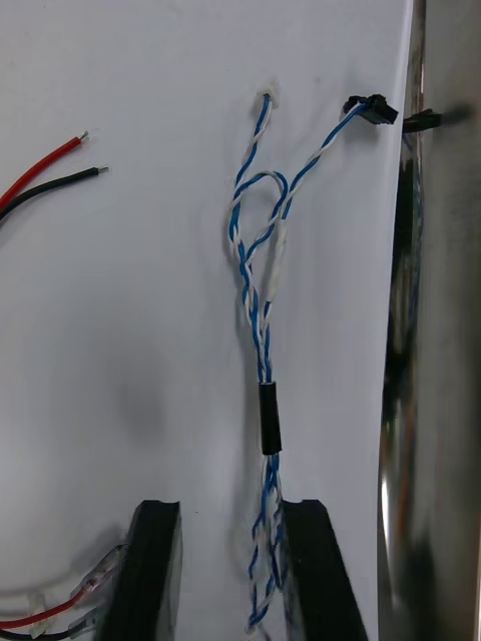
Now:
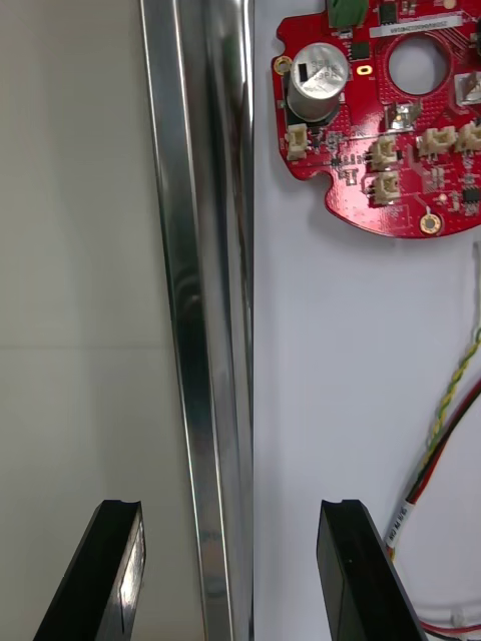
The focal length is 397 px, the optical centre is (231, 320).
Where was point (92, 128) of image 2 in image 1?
out of view
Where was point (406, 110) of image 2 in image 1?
out of view
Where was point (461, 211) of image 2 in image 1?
out of view
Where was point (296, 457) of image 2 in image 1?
out of view
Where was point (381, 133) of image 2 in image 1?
out of view
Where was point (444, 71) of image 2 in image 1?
out of view
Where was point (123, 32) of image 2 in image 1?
out of view
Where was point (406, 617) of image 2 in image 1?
on the gripper
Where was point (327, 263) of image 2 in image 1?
out of view
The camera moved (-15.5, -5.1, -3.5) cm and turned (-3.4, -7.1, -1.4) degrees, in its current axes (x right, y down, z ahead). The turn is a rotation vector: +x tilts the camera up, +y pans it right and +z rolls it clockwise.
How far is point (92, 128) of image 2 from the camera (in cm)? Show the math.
In image 1: out of view, so can't triangulate
Depth ~ 14.0 cm
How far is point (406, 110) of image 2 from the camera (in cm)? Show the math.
In image 1: out of view, so can't triangulate
Depth ~ 12.3 cm
